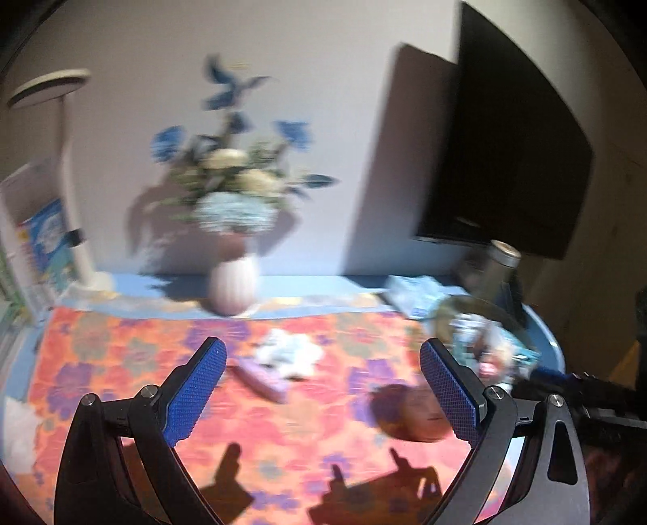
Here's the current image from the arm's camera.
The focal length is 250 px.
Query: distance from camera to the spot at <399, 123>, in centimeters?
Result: 42.4
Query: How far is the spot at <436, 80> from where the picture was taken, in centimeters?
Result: 37.4
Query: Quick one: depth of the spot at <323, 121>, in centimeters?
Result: 39.4
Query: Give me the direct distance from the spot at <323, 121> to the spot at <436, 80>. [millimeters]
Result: 278
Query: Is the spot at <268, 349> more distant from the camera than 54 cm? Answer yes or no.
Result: No
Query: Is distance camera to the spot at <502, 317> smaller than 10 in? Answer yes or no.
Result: No
